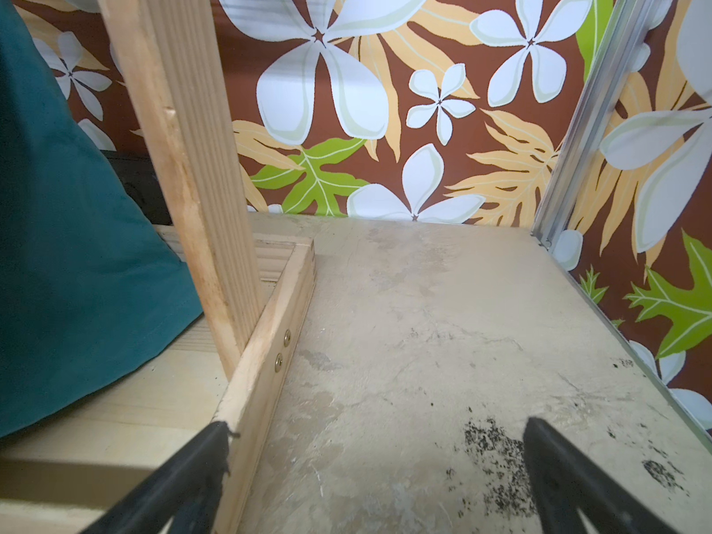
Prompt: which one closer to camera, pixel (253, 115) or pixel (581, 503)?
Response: pixel (581, 503)

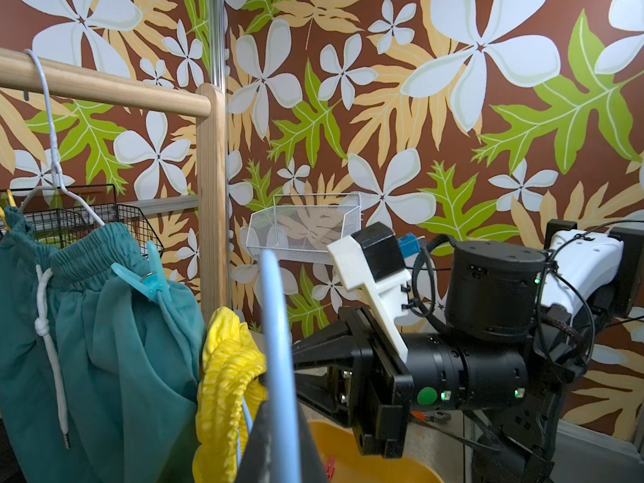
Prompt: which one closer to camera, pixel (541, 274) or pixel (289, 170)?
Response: pixel (541, 274)

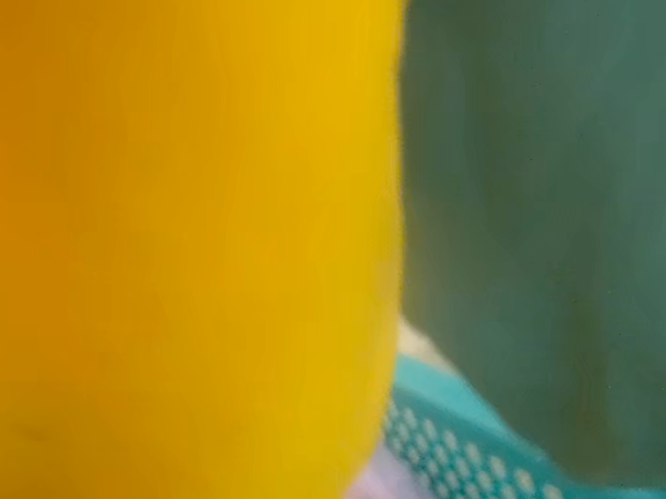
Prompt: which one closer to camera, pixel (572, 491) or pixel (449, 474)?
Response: pixel (572, 491)

